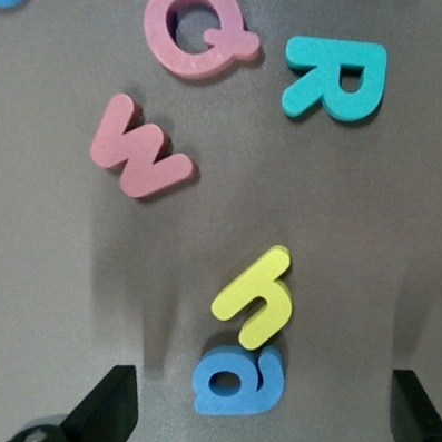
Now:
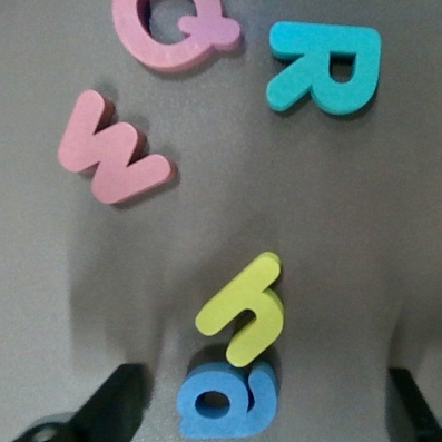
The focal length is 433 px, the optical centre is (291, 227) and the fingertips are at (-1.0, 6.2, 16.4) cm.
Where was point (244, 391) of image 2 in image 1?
[254, 372]
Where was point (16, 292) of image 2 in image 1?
[45, 277]
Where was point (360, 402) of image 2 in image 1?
[360, 385]
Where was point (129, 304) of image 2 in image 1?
[150, 290]
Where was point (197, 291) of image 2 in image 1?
[213, 279]
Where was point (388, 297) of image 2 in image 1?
[388, 289]
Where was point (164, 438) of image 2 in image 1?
[178, 414]
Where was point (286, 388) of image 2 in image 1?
[292, 369]
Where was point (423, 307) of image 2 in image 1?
[421, 299]
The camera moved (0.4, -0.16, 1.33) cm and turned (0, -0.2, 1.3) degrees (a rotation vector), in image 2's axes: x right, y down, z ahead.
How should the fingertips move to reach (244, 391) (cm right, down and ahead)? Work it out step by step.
Same point in image 1: (254, 372)
Lens distortion: small
Corrected for the turn = (254, 372) rotated by (0, 0.2, -1.3) degrees = (259, 373)
Parallax in y = 373 - 391 = -18 px
Pixels from centre = 373 - 227 = 146 px
Depth = (focal length * move down - pixels from centre * move ahead) / parallax = (433 * (-0.16) - 146 * 1.33) / (-18) = (-69.28 - 194.18) / (-18) = -263.46 / (-18) = 14.6 cm
Right of the camera = (x - centre x) * depth / focal length = (244 - 291) * 14.6 / 433 = -1.6 cm
Down from the camera = (y - centre y) * depth / focal length = (391 - 227) * 14.6 / 433 = 5.5 cm
From the fingertips = (right, down, depth) - fingertips = (-1.6, 5.5, 14.6) - (-1.0, 6.2, 16.4) = (-0.6, -0.7, -1.8) cm
Is that point where the fingertips would close? yes
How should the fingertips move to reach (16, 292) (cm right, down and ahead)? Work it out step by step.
Same point in image 1: (45, 277)
Lens distortion: small
Corrected for the turn = (45, 277) rotated by (0, 0.2, -1.3) degrees = (48, 282)
Parallax in x = 48 - 16 = 32 px
Pixels from centre = 48 - 291 = -243 px
Depth = (focal length * move right - pixels from centre * move ahead) / parallax = (433 * 0.4 - (-243) * 1.33) / 32 = (173.2 - (-323.19)) / 32 = 496.39 / 32 = 15.5 cm
Right of the camera: about -10.0 cm
Down from the camera: about 2.4 cm
From the fingertips = (right, down, depth) - fingertips = (-10.0, 2.4, 15.5) - (-1.0, 6.2, 16.4) = (-9.0, -3.8, -0.9) cm
Is that point where the fingertips would close? no
